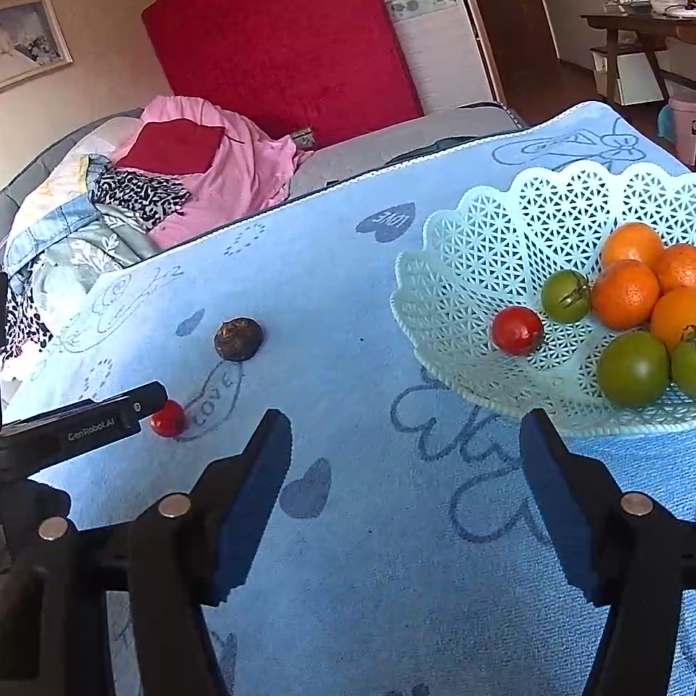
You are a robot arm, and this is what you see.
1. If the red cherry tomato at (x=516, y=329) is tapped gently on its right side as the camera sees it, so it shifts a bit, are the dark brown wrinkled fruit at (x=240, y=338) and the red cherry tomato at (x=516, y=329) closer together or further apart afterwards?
closer together
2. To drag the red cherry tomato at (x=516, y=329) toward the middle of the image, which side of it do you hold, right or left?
left
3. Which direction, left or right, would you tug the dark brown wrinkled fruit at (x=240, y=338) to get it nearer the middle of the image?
right
